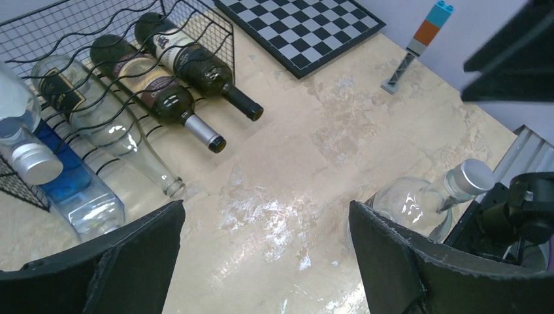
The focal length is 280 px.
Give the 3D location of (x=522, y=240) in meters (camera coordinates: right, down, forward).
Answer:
(0.389, 0.131, 0.448)

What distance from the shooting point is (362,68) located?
65.4 cm

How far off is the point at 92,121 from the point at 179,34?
21.8cm

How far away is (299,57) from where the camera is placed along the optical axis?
61.2 cm

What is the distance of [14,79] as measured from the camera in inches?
12.51

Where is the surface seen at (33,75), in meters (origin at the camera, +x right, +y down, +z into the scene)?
(-0.382, -0.129, 0.428)

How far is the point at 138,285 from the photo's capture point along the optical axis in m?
0.098

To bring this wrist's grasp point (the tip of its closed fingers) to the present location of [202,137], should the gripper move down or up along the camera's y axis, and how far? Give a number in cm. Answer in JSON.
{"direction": "up", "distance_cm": 5.9}

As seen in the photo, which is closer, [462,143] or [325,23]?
[462,143]

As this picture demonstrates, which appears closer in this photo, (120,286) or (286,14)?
(120,286)

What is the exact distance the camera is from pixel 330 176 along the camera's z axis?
1.664ft

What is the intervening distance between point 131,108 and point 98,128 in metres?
0.110

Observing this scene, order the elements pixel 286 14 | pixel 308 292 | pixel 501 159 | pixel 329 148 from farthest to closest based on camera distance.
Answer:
pixel 286 14, pixel 501 159, pixel 329 148, pixel 308 292

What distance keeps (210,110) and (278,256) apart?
0.294m

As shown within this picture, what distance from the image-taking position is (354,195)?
497 millimetres

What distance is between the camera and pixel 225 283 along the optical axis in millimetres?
401

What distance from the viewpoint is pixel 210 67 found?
19.24 inches

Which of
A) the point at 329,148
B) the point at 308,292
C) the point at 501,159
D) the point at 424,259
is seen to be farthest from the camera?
the point at 501,159

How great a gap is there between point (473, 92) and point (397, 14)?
56.7 cm

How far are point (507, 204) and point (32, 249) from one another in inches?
28.02

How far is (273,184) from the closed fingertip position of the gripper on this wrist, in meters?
0.337

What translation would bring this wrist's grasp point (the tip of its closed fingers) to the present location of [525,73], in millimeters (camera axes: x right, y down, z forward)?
(190, -88, 59)

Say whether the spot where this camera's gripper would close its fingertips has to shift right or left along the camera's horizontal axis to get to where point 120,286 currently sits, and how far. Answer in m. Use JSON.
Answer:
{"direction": "left", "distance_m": 0.042}

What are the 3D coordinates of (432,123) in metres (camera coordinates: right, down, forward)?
(0.329, -0.077, 0.607)

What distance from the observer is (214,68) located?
48.9cm

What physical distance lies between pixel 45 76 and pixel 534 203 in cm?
72.9

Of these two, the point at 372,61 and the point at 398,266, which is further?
the point at 372,61
